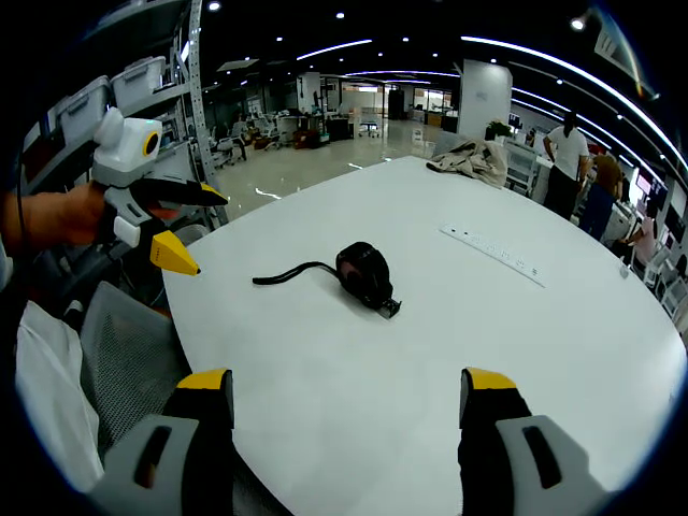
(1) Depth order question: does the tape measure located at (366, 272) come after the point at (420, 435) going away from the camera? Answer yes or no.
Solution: Yes.
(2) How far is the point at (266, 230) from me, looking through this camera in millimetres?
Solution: About 534 millimeters.
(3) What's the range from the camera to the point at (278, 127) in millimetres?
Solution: About 4296 millimeters.
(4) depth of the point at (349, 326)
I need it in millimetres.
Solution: About 327 millimeters.
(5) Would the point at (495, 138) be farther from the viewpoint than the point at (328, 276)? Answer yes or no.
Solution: Yes.
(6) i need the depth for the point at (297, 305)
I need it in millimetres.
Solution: About 358 millimeters.
